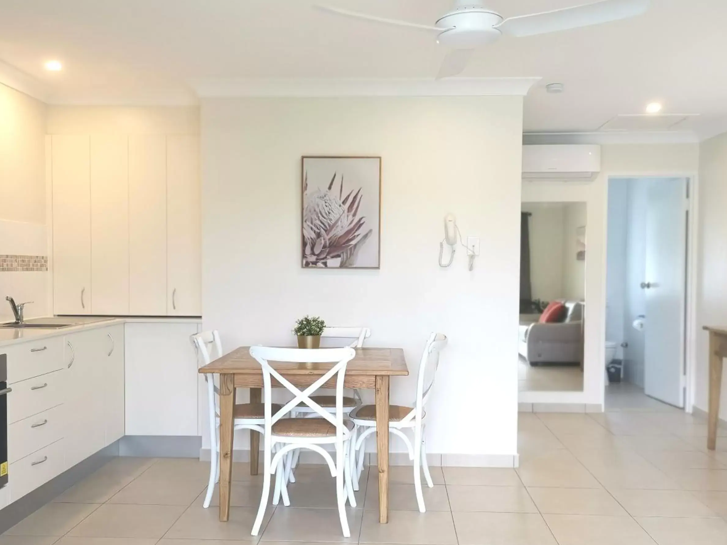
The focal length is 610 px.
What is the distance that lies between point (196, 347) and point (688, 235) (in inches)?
168

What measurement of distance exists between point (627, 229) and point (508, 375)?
346 centimetres

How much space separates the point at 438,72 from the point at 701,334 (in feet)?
12.3

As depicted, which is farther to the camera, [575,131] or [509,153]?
[575,131]

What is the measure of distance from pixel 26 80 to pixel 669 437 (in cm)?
507

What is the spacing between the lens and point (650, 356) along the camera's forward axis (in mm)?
5893

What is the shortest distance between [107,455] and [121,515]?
1.02 metres

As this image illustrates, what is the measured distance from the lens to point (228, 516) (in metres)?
3.00

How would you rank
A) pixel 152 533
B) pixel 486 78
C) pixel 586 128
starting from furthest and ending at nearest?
pixel 586 128 → pixel 486 78 → pixel 152 533

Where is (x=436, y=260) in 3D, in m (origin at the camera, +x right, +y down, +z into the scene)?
(0.46, -0.07, 3.85)

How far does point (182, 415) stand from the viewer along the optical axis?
13.2 feet

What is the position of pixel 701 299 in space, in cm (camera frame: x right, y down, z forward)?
(287, 23, 513)

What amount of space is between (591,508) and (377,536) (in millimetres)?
1182

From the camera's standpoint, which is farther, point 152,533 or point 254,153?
point 254,153

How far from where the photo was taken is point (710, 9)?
2.70m

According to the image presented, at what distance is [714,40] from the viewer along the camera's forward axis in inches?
121

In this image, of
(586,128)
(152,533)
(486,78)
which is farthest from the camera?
(586,128)

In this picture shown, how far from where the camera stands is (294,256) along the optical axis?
3.89 metres

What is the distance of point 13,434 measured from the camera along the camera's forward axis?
2.85 m

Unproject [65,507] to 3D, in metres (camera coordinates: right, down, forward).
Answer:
(-1.56, 1.23, 3.15)

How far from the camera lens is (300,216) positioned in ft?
12.7

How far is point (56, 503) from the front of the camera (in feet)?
10.5
